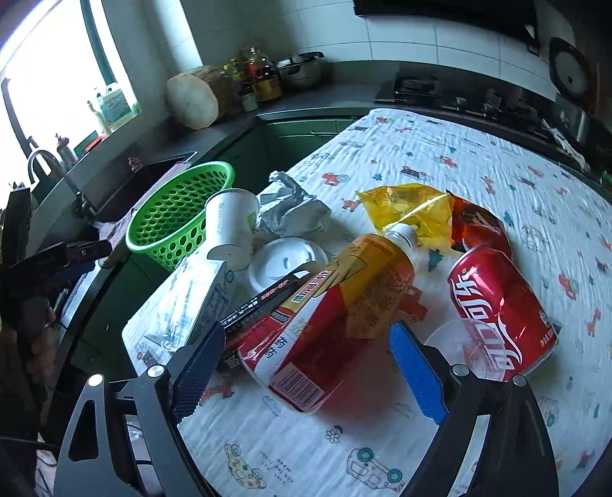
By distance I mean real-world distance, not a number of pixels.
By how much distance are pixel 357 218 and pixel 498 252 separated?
0.583ft

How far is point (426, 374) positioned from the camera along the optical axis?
0.072 m

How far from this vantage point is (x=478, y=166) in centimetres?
31.0

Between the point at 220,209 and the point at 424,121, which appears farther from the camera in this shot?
the point at 424,121

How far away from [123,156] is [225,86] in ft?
1.788

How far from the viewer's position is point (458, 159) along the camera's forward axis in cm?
33.2

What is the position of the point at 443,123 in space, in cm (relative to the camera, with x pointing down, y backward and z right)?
(-34.5, -44.2, 34.9)

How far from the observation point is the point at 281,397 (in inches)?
4.86

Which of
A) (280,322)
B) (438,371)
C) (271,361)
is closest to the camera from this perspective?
(438,371)

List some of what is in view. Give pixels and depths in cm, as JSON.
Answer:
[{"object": "red cola can", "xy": [501, 306], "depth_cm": 12.2}, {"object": "yellow wrapper", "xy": [413, 214], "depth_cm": 21.7}, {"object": "white paper cup", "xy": [230, 226], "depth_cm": 24.9}, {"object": "milk carton", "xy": [195, 302], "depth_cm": 20.8}, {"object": "cloth-covered counter", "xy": [440, 153], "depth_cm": 35.1}, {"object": "plastic drink bottle", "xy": [337, 306], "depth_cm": 14.7}]

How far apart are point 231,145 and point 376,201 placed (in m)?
0.671

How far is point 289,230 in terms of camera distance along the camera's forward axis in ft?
0.847

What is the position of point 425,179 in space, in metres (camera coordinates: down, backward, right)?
(-0.123, -0.311, 0.183)

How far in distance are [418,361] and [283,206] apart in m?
0.206

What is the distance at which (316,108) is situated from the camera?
0.696 meters

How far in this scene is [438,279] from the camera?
21.2 centimetres

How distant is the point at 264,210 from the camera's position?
24.7 cm

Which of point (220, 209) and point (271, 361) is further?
point (220, 209)
